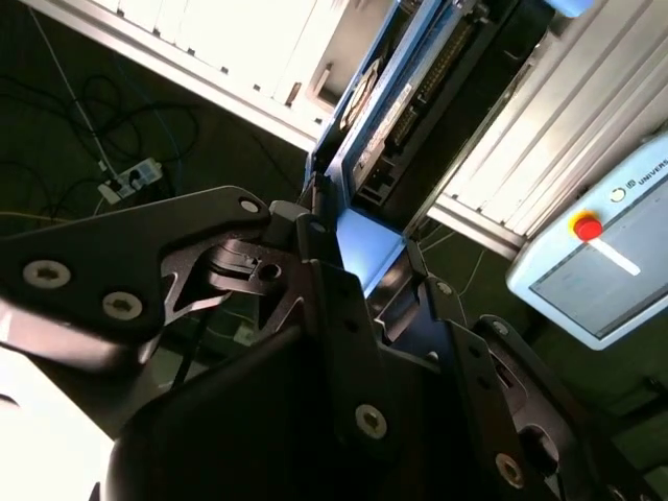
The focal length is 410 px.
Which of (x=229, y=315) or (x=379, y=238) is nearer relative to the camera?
(x=379, y=238)

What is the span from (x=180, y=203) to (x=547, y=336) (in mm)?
1892

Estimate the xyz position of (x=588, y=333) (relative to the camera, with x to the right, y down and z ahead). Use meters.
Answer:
(0.373, 0.124, 0.597)

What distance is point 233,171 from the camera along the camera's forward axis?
1.378 metres

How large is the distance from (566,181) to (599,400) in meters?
1.872

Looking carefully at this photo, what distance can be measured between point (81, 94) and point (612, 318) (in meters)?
1.475

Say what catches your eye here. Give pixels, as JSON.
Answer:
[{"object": "disk", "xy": [402, 100]}]

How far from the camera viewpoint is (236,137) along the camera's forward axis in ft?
4.333

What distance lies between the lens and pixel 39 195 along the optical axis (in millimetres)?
1423

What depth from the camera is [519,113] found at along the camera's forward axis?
47.7 centimetres

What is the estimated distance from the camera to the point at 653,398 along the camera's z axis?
1898mm

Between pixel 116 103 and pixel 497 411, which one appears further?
pixel 116 103

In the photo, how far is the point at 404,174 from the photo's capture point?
0.420 feet

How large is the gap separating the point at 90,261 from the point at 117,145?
1469mm

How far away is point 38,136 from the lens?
132.7cm

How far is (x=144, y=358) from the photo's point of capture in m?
0.067

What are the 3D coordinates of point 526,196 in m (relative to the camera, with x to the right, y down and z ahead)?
(0.250, -0.067, 0.529)

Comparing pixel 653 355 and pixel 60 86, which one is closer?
pixel 60 86
